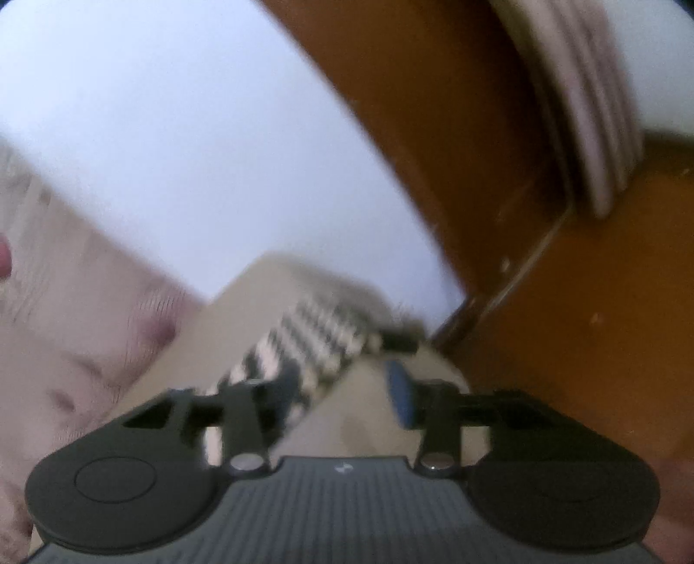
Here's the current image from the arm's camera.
How far does the camera sit from the point at x=309, y=254? Give it in centimetres.
56.7 centimetres
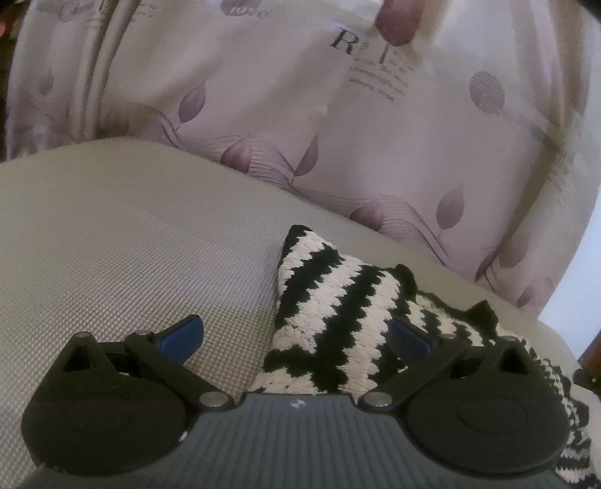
How far does the camera sit from the point at x=418, y=51? Give it in centimetres.
30.1 centimetres
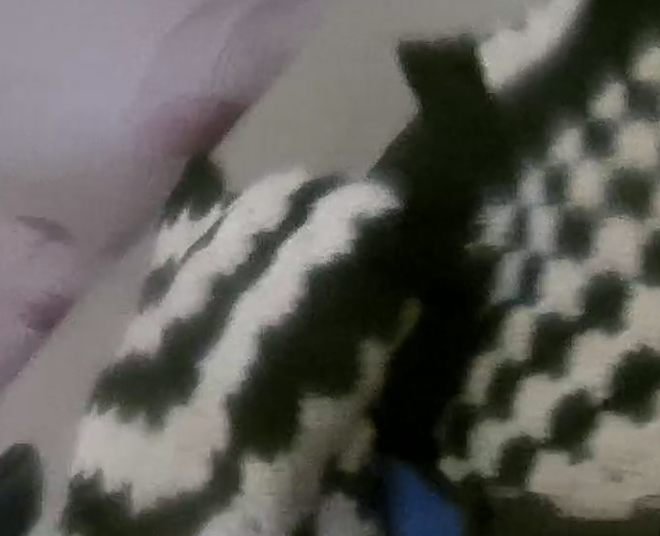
How far does the camera sit from the point at x=31, y=399? Give it in centimetres.
56.1 centimetres
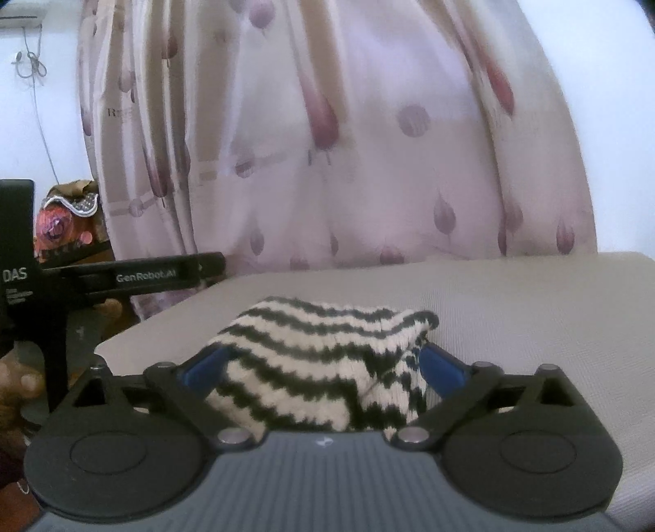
How far does the camera sit from the point at x=520, y=367? Give it in centimetres.
24.1 centimetres
